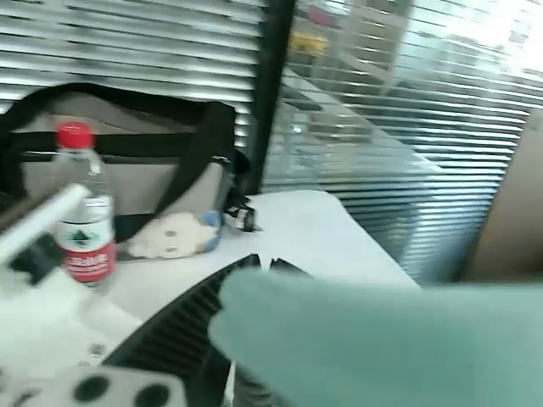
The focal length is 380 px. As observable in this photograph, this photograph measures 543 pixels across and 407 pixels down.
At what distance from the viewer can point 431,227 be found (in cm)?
110.0

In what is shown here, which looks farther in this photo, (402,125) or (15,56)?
(402,125)

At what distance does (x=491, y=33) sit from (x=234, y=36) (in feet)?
1.931

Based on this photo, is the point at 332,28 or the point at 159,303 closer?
the point at 159,303

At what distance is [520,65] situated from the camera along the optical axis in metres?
0.921

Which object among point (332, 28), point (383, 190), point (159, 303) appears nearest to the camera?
point (159, 303)

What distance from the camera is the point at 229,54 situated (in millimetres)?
650

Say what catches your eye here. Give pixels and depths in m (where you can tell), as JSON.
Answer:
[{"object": "bag", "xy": [153, 162], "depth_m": 0.474}, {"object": "bottle", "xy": [83, 212], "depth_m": 0.421}, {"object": "teal pouch", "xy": [382, 338]}]

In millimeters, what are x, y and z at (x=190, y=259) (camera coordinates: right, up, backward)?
(-136, -84, -582)

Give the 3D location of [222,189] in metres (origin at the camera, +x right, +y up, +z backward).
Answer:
(-0.081, 0.020, -0.544)

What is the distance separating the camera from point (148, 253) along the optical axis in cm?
54.9

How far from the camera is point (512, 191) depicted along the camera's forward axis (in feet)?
3.513

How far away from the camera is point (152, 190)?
0.495m

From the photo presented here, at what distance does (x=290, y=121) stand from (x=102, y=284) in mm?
462

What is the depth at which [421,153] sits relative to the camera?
37.54 inches

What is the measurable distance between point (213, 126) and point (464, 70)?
653 mm

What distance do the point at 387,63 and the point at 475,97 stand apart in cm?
28.1

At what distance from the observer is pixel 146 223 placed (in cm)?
51.0
